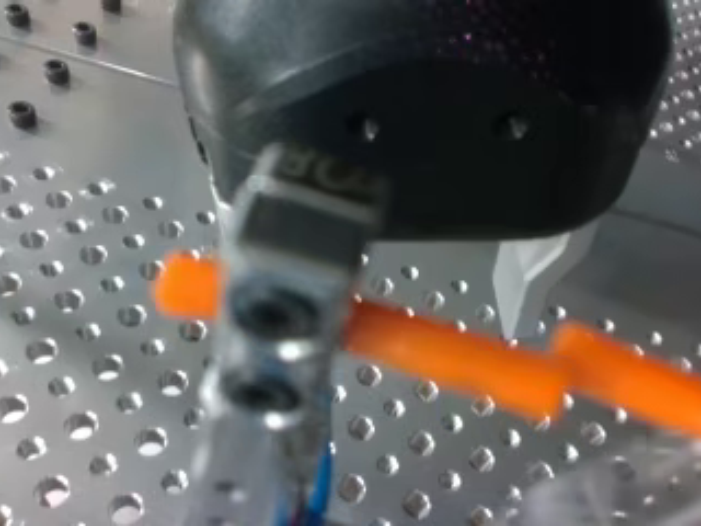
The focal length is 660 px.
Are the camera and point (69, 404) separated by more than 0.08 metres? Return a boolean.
true
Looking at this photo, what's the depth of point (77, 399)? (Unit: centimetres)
19.3 centimetres
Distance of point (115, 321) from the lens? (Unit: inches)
8.4 inches
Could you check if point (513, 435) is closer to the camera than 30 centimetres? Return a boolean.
true
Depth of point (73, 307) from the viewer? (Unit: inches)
8.6 inches
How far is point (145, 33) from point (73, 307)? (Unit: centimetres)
15.2 centimetres
